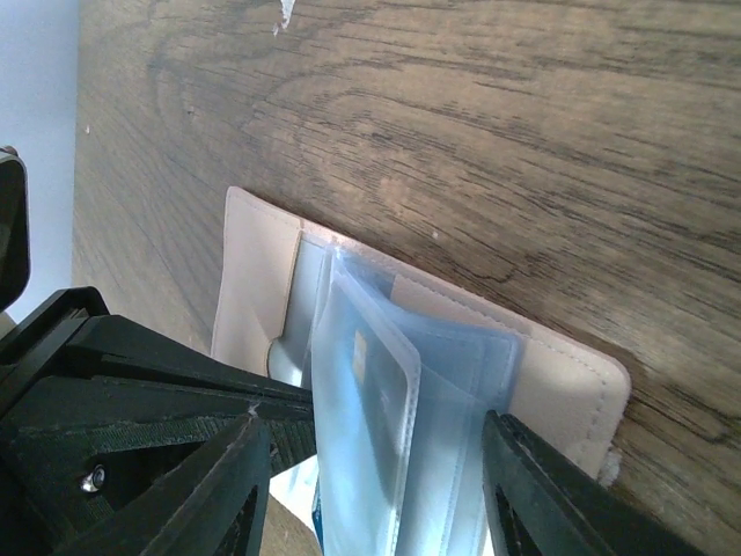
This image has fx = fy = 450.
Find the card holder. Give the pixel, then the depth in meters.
column 261, row 248, 0.171 meters
